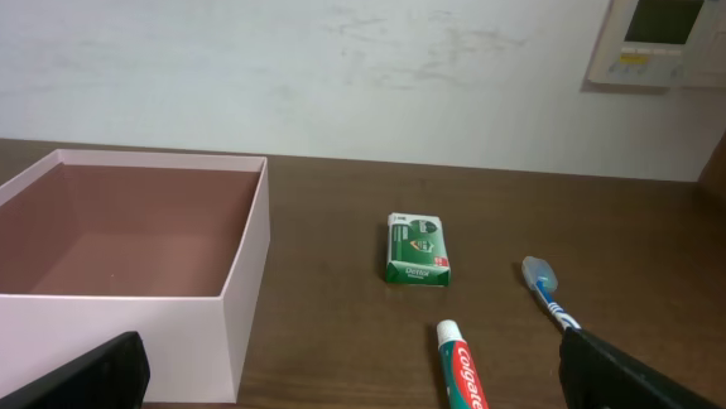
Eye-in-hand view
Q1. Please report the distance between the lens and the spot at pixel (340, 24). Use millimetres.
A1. 540 millimetres.

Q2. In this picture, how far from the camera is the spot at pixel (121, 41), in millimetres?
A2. 537 millimetres.

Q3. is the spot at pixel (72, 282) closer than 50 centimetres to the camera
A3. Yes.

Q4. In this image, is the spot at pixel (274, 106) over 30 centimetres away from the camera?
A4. Yes.

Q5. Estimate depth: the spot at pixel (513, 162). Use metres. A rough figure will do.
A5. 0.64 metres.

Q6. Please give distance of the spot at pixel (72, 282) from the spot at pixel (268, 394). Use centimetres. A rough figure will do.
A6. 21 centimetres.

